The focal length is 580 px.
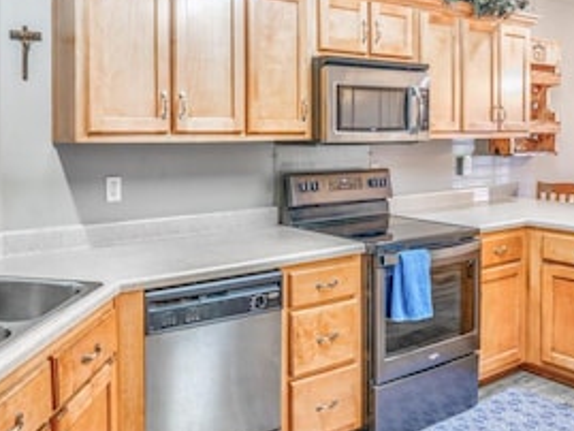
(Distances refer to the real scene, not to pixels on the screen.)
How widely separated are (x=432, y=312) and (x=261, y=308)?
3.13ft

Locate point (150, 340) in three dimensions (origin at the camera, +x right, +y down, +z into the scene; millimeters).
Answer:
(-496, 434, 2072)

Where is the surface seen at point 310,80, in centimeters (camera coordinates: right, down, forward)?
(10, -68, 287)

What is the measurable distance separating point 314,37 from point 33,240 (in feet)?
5.42

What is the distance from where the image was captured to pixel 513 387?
3.58 m

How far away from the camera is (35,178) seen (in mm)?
2376

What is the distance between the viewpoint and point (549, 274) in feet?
11.7

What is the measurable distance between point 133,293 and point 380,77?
179cm

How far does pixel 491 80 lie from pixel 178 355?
2748 mm

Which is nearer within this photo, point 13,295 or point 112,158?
point 13,295

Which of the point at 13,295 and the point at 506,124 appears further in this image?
the point at 506,124

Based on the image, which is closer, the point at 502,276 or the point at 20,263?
the point at 20,263

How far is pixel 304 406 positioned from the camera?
8.49 ft

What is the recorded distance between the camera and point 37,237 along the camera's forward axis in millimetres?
2409

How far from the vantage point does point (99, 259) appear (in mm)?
2307

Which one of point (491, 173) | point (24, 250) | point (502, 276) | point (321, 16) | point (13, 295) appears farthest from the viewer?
point (491, 173)

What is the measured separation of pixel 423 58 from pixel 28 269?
8.00ft

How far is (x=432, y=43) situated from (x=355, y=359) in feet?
6.11

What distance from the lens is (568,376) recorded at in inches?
143

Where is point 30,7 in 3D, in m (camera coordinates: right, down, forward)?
(-1.09, -0.89, 2.25)

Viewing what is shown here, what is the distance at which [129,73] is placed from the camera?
2.27 metres

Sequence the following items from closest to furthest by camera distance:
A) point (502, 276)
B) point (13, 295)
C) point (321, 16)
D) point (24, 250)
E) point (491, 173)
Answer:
point (13, 295), point (24, 250), point (321, 16), point (502, 276), point (491, 173)

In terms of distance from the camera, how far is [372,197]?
352cm
